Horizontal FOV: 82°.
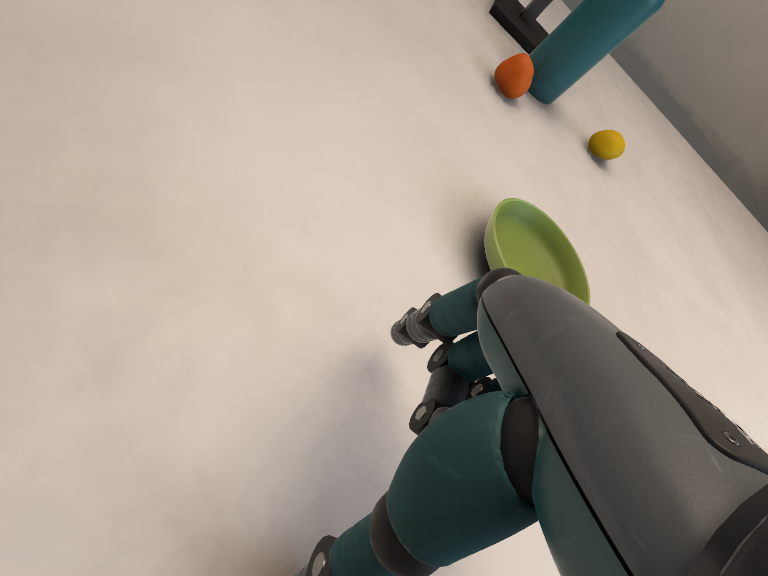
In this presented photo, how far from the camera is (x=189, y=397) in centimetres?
18.1

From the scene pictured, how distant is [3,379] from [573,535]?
0.583 feet

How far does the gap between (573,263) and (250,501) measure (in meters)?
0.311

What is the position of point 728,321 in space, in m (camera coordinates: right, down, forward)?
(0.487, 0.047, 0.627)

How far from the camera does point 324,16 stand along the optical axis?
36.6cm

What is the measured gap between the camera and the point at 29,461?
0.145 metres

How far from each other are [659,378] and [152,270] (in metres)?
0.191

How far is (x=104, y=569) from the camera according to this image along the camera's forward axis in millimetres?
144

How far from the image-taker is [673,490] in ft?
0.218

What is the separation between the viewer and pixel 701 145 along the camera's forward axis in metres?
1.170

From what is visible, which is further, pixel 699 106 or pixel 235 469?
pixel 699 106

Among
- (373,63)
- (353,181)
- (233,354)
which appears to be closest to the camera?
(233,354)

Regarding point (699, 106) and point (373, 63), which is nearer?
point (373, 63)

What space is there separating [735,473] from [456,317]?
9.6 centimetres

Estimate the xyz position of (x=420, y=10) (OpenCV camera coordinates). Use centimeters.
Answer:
(4.0, -30.2, 48.3)

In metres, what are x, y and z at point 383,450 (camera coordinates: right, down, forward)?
(0.000, 0.081, 0.221)

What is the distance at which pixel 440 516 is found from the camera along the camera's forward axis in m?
0.098

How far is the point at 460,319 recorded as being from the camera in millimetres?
159

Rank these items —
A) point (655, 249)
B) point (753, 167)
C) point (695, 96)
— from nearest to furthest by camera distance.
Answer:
point (655, 249) < point (695, 96) < point (753, 167)

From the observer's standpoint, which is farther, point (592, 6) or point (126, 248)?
point (592, 6)

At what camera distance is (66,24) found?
22.3cm

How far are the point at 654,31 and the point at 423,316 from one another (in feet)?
3.976

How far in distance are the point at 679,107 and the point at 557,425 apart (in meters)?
1.352
